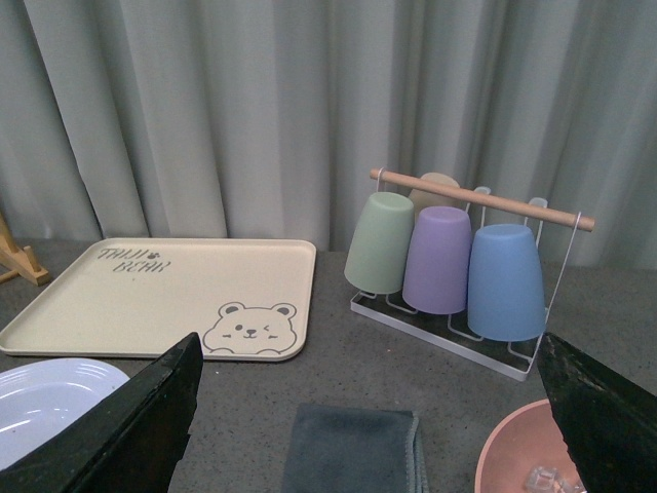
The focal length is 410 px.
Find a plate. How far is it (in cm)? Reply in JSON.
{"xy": [44, 394], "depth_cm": 42.0}
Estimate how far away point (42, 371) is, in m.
0.427
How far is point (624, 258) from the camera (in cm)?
66.8
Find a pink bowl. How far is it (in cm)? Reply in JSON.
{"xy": [498, 471], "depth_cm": 28.6}
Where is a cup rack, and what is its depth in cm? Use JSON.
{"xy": [448, 333], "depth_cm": 49.2}
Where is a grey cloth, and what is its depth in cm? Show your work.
Position in the image: (345, 451)
Opposite edges: (290, 448), (421, 448)
Size in the image = 421 - 290 = 131 px
Actual size: about 11.8 cm
Distance = focal length * actual size / size in the image = 410 * 11.8 / 131 = 36.9 cm
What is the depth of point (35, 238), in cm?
73.7
